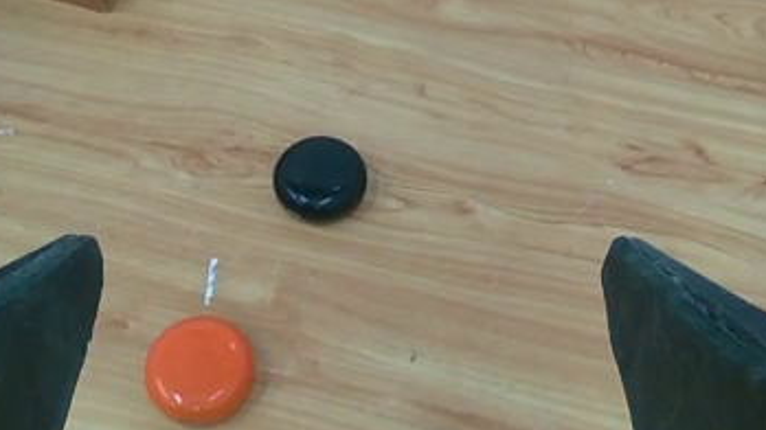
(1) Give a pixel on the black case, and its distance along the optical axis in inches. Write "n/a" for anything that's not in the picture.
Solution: (321, 176), 17.5 inches
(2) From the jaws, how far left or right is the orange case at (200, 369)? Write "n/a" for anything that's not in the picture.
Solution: 3.0 inches to the left
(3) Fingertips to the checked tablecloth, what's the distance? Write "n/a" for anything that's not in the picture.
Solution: n/a
